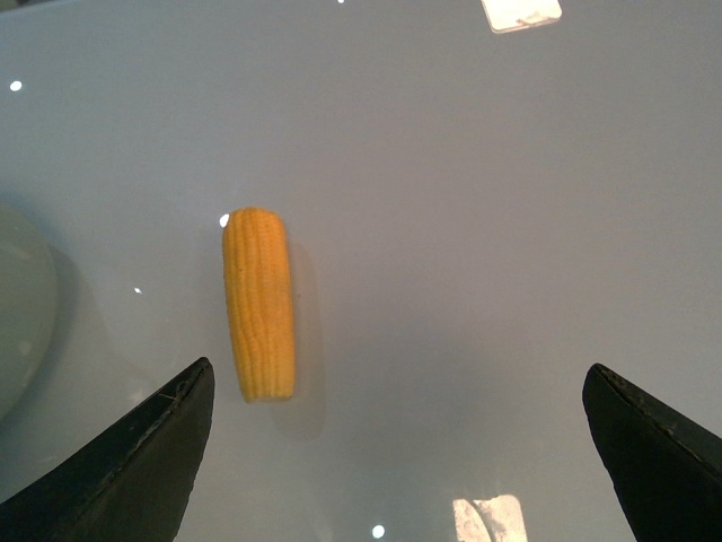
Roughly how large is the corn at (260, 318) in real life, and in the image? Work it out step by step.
Real span: about 15.0 cm
Endpoints: (251, 207), (267, 400)
Span in the image = sqrt((267 - 251)^2 + (400 - 207)^2) = 194 px
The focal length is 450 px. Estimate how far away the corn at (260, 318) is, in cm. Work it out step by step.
Distance = focal length * real span / span in the image = 450 * 15.0 / 194 = 34.8 cm
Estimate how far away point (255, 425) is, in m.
0.342
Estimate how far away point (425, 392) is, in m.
0.339
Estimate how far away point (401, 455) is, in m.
0.325
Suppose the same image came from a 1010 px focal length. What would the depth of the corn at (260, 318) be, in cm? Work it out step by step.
Distance = focal length * real span / span in the image = 1010 * 15.0 / 194 = 78.1 cm
